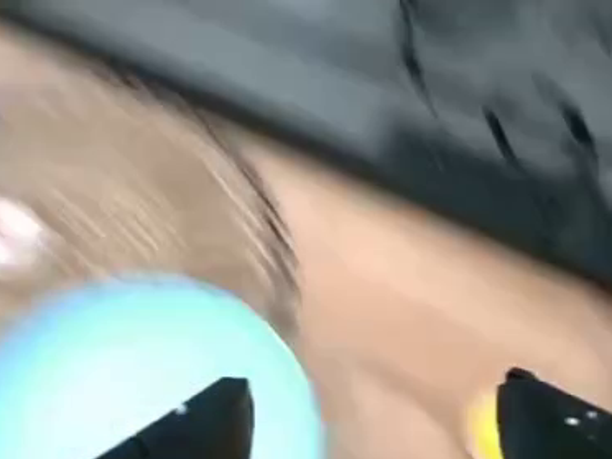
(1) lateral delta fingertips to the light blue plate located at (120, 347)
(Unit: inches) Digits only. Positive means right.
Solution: -4.7
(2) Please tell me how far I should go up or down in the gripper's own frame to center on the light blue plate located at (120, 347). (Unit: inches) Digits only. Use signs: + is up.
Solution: -2.7
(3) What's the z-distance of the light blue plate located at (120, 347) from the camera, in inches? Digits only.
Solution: 11.2
